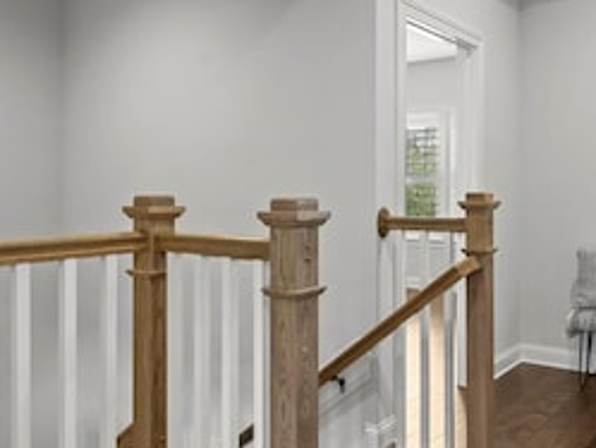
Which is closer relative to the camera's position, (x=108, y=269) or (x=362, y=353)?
(x=108, y=269)

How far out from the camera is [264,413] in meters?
1.80

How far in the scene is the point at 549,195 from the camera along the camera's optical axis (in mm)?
4040

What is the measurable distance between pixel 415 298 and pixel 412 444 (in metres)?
1.05

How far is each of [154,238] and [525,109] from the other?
306 centimetres

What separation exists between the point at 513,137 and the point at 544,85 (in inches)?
16.6

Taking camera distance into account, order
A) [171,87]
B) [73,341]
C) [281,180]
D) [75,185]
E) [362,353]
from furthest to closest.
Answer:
[75,185] > [171,87] > [281,180] > [362,353] > [73,341]

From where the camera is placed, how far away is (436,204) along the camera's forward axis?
718 centimetres

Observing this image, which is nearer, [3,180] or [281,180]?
[281,180]

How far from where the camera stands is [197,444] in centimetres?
196

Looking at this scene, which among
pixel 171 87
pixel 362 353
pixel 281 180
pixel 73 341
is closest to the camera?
pixel 73 341

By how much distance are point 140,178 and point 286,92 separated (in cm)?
142

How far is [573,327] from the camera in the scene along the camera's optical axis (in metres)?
3.60

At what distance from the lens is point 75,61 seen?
4.77 m

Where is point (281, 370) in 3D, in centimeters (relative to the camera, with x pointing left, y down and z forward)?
(3, 38, 169)

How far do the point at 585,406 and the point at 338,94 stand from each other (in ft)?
7.14

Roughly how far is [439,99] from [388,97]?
4.49 m

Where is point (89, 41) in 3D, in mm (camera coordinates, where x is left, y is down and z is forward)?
(1458, -1336, 4629)

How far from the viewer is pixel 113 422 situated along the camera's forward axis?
1.93 m

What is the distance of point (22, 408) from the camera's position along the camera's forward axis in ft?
5.67

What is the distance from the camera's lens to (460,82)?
3753 millimetres

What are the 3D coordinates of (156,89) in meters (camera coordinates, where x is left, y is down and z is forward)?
(0.88, -0.89, 4.13)

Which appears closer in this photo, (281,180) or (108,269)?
(108,269)
